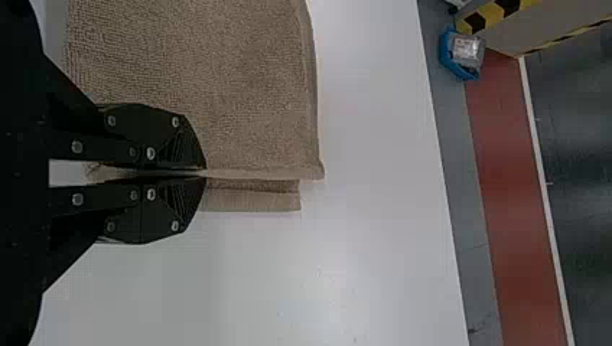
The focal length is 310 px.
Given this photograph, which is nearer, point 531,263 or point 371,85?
point 371,85

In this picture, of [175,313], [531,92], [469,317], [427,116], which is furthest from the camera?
[531,92]

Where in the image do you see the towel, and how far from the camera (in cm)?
(217, 92), 23.8 cm

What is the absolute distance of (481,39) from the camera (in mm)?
1839

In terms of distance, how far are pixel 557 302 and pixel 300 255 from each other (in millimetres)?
2801

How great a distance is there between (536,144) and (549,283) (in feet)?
3.390

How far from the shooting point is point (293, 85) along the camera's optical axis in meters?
0.267

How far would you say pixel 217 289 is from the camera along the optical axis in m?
0.216

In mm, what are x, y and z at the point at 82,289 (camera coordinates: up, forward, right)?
(-67, 177, -130)

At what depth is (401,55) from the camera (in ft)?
1.174

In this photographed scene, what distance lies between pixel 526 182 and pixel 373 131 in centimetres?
245.2

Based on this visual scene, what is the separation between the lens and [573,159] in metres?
2.794

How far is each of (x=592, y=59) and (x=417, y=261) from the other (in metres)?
4.593

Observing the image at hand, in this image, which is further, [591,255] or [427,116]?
[591,255]

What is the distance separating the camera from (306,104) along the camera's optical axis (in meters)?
0.270

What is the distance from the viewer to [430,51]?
6.038ft

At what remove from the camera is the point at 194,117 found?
227 mm

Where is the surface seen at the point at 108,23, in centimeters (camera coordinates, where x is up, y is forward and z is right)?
(9.8, 20.6, -13.4)
